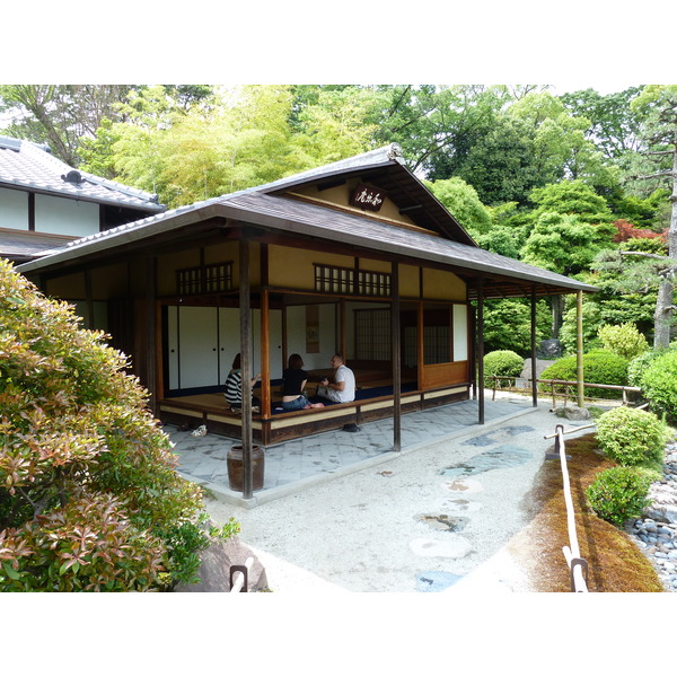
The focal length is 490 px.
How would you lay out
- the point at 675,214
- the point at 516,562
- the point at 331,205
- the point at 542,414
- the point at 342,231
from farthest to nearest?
the point at 675,214
the point at 542,414
the point at 331,205
the point at 342,231
the point at 516,562

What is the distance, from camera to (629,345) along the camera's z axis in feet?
46.0

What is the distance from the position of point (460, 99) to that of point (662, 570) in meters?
24.3

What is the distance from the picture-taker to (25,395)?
200cm

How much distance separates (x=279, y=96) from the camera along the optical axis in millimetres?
16531

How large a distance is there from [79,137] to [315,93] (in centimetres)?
1098

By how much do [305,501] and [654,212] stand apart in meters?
21.3

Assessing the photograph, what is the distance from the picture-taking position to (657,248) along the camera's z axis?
16.5m

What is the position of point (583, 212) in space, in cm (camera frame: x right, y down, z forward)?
(990, -508, 1967)

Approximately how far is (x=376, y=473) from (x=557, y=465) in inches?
96.1

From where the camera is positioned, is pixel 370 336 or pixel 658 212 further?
pixel 658 212

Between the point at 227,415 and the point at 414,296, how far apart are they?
4.30m

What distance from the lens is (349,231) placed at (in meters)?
5.03

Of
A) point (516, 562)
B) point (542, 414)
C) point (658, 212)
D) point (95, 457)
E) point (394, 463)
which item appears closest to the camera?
point (95, 457)

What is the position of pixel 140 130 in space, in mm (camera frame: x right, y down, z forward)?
(-6703, -7047, 16500)

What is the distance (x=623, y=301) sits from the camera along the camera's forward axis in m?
16.1

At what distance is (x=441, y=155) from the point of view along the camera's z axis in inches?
932

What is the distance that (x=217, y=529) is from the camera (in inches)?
116

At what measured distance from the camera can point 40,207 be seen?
970cm

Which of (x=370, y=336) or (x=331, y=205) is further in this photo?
(x=370, y=336)

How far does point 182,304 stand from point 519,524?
6.33 metres

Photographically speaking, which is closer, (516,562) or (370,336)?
(516,562)

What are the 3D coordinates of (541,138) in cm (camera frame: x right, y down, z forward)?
(977, -966, 2352)
